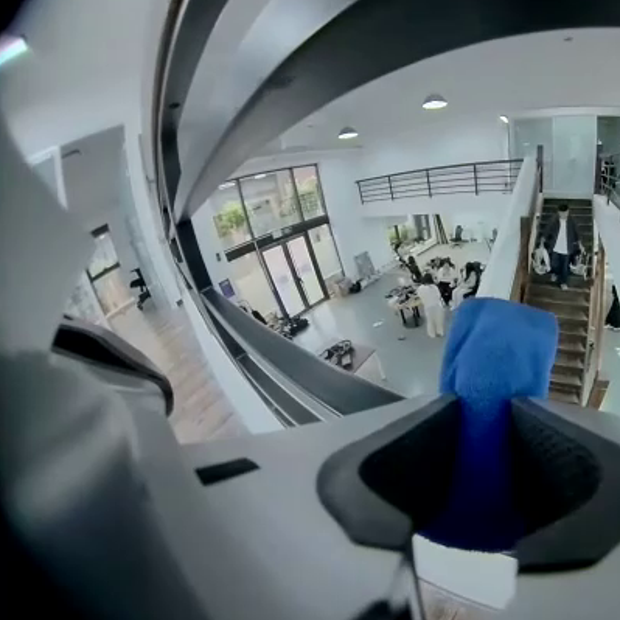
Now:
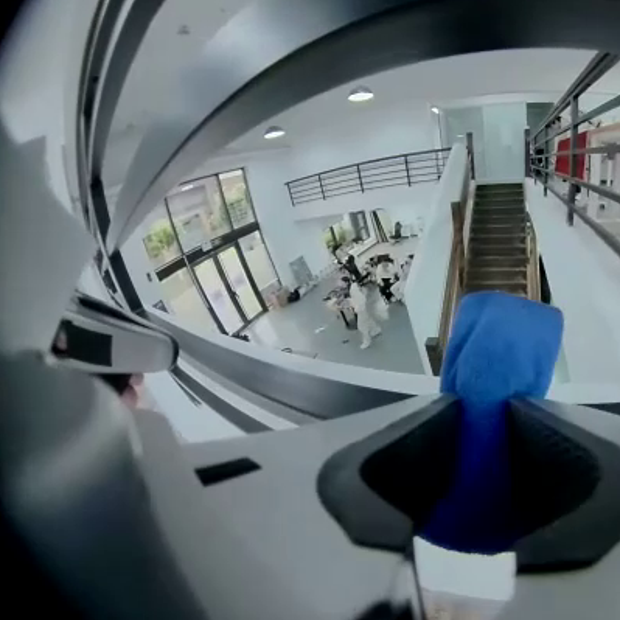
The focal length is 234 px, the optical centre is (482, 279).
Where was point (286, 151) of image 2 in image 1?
[359, 151]
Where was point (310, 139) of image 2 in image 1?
[381, 141]
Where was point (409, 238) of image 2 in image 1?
[469, 242]
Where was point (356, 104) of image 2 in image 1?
[430, 112]
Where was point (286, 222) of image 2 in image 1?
[354, 218]
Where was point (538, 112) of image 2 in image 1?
[608, 125]
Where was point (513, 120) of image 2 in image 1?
[583, 133]
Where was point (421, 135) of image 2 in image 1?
[493, 147]
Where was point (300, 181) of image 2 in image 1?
[370, 180]
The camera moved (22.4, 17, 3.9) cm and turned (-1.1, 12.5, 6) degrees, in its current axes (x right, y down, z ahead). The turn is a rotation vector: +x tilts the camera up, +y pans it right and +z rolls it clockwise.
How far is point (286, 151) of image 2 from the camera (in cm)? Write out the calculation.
In image 1: (359, 151)
Lens distortion: too large to triangulate
Estimated depth ≈ 584.5 cm
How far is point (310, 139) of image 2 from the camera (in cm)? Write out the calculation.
In image 1: (381, 141)
Lens distortion: too large to triangulate
Estimated depth ≈ 561.3 cm
